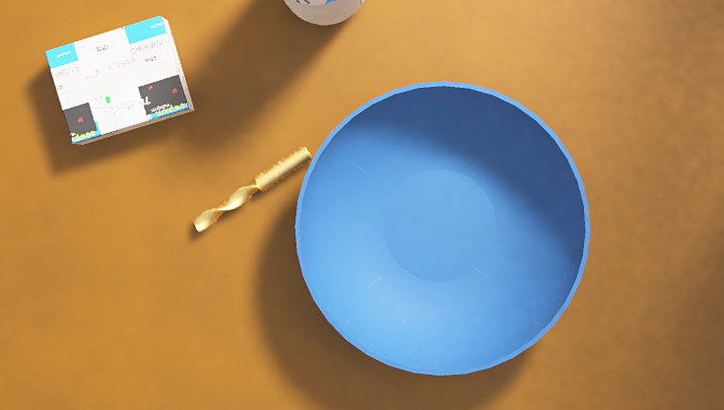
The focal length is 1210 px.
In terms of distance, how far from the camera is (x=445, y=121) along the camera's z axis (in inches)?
33.13

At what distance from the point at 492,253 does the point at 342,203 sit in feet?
0.365

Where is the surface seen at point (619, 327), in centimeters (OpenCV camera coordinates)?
(18.1, 8.6, 85.8)

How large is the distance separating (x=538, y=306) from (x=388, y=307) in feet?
0.340

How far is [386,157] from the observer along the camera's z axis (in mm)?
851

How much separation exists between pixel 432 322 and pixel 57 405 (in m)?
0.278

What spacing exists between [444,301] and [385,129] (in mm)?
128

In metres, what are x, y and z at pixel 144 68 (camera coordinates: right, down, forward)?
(-0.151, -0.094, 0.837)

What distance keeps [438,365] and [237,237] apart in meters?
0.171

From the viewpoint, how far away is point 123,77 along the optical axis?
0.838 metres

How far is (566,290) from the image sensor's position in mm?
812

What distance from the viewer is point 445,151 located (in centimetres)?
85.4

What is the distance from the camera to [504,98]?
0.804 m

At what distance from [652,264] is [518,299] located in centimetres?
10.0

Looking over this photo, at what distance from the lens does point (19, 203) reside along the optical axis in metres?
0.871

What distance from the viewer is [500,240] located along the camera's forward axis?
0.855 metres

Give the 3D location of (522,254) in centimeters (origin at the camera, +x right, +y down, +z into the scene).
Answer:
(11.2, 3.5, 85.0)

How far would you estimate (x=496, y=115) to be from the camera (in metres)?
0.828
